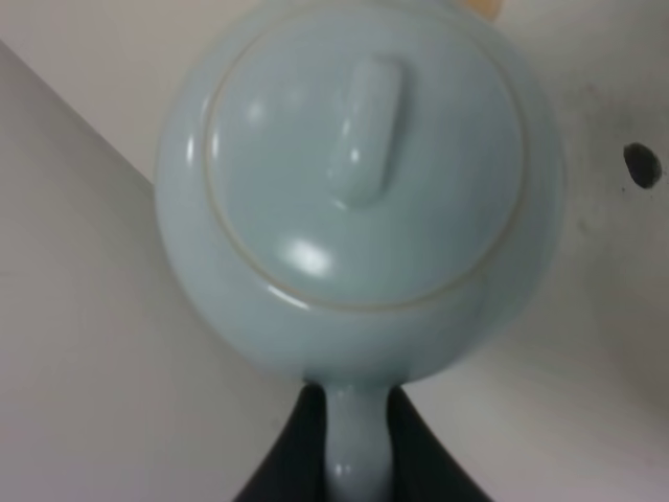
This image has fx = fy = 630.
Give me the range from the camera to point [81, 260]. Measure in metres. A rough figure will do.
Somewhere near 0.40 m.
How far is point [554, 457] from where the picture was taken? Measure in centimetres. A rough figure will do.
Close to 30 cm.
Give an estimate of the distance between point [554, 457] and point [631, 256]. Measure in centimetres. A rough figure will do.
Roughly 12 cm in a straight line.
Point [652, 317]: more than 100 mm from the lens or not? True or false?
true
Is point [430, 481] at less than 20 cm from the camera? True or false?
true
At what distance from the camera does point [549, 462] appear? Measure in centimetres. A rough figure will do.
Roughly 30 cm from the viewpoint.
